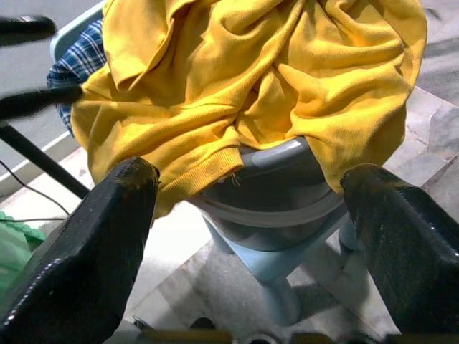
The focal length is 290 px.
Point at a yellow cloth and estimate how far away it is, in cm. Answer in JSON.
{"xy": [206, 77], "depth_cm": 24.2}
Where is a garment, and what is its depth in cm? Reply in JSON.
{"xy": [84, 56], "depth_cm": 32.6}
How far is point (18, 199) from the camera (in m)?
1.146
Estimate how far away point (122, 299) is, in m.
0.073
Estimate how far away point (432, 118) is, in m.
0.893
